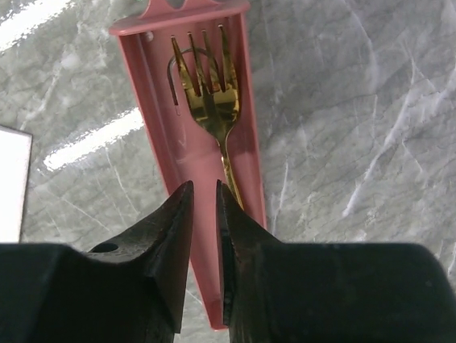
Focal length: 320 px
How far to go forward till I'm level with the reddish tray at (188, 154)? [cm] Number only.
2.3
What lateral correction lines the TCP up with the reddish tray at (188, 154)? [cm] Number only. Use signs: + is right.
-0.9
